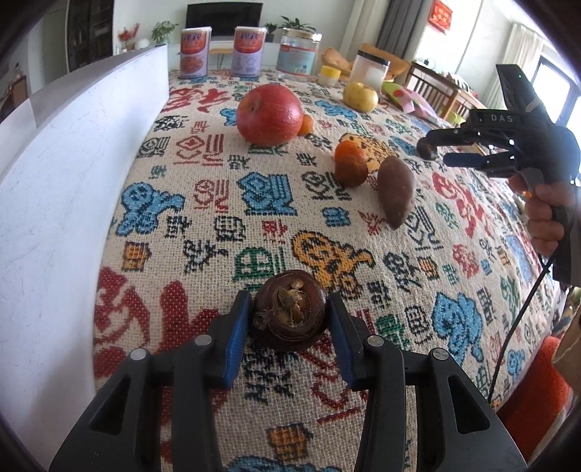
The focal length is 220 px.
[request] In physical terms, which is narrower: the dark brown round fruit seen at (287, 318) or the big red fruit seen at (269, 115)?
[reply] dark brown round fruit
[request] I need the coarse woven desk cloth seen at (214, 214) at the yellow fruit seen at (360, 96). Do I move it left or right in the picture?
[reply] right
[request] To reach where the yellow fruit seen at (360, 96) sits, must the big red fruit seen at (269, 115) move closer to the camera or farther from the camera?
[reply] farther
